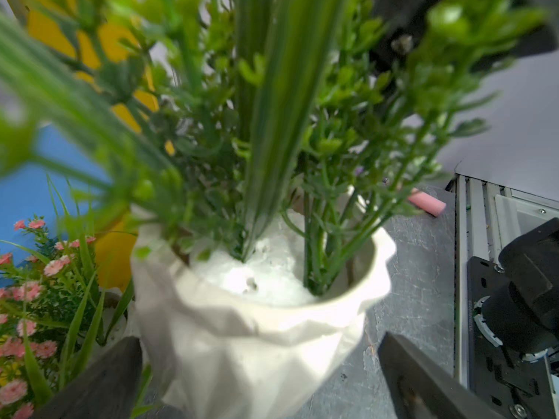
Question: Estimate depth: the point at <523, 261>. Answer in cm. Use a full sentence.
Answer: Along the camera's viewing axis, the point at <523, 261> is 25.0 centimeters out.

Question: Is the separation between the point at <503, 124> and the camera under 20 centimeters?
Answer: no

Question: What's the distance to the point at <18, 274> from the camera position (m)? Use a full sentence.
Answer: The depth of the point at <18, 274> is 0.162 meters.

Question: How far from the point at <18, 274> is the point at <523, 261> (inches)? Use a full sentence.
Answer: The point at <523, 261> and the point at <18, 274> are 16.4 inches apart.

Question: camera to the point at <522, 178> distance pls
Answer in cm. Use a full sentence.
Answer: The z-distance from the camera to the point at <522, 178> is 52.2 centimeters.

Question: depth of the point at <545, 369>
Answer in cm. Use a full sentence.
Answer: The point at <545, 369> has a depth from the camera of 29.0 centimeters.

